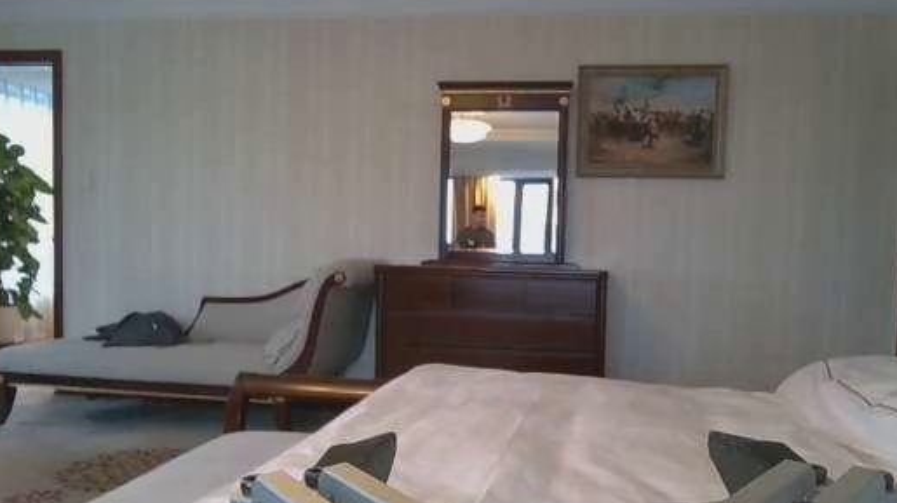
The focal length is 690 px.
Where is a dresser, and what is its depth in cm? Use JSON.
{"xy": [450, 314], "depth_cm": 327.6}
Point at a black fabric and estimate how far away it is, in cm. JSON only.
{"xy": [140, 328], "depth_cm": 358.1}
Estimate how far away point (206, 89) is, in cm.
378.0
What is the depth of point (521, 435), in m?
1.21
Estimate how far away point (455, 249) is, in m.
3.67
